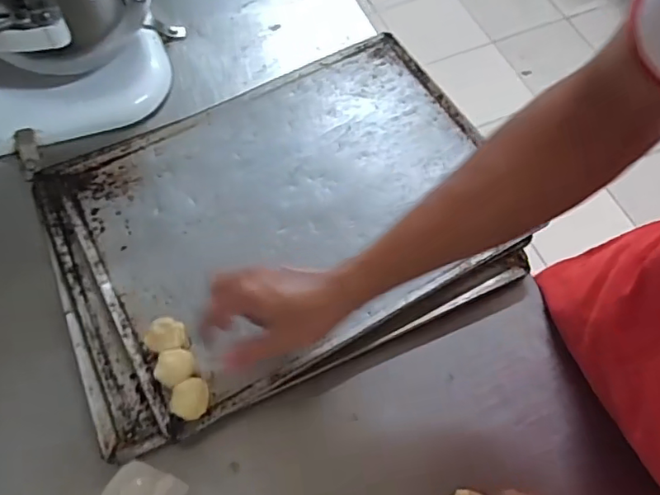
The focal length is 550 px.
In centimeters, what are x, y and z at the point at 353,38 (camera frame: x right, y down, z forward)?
(3.2, -28.4, 74.1)

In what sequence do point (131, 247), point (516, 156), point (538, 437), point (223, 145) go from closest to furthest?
1. point (516, 156)
2. point (538, 437)
3. point (131, 247)
4. point (223, 145)

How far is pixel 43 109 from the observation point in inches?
25.58

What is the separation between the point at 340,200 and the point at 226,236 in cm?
13.1

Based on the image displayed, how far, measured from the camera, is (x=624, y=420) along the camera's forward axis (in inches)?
17.44

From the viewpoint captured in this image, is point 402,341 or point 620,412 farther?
point 402,341

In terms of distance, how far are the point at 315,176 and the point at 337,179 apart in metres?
0.025

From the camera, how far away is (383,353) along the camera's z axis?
54.6cm

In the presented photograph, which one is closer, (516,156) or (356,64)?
(516,156)

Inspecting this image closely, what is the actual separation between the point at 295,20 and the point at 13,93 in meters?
0.373

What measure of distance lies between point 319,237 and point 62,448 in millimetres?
320

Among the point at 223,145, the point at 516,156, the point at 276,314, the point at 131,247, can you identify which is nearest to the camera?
the point at 516,156

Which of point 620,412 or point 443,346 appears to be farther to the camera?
point 443,346

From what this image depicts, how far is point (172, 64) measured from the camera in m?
0.705

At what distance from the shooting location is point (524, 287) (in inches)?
22.76

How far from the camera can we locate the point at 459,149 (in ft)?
2.074

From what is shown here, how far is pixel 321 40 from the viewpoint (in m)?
0.747

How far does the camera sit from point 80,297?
55.1cm

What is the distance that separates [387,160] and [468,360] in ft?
0.790

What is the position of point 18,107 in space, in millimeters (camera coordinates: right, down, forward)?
(-365, -164, 640)

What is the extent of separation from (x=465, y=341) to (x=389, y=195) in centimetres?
17.9

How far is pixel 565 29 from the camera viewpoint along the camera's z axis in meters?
1.863

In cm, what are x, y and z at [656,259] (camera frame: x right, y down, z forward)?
(25.4, 0.9, 42.5)
